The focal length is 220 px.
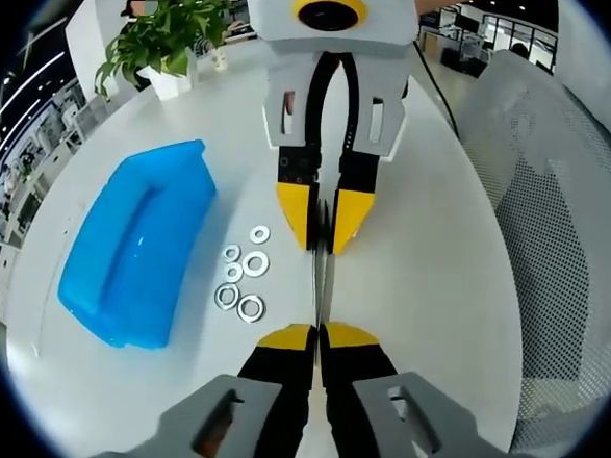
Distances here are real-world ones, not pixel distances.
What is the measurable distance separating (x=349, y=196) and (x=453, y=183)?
133 mm

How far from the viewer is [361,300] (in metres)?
0.129

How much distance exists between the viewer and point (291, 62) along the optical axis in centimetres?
9.8

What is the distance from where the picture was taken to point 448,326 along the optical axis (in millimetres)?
110

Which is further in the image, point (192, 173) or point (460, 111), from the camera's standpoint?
point (460, 111)

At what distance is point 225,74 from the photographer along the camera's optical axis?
481mm

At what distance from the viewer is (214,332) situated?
124 mm

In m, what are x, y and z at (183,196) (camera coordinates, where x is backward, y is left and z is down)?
(-0.147, 0.092, -0.024)

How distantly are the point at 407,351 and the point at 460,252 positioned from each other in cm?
8.5

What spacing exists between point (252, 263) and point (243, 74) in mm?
527

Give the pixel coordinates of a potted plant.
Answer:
(156, 36)

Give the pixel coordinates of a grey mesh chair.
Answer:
(561, 182)

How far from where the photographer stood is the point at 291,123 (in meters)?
0.117

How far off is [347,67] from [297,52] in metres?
0.030

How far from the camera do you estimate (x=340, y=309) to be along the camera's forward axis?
0.127 meters

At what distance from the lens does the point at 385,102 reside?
0.098 meters

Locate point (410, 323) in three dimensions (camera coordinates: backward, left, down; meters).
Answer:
(-0.116, -0.064, 0.059)

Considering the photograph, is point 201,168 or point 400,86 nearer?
point 400,86
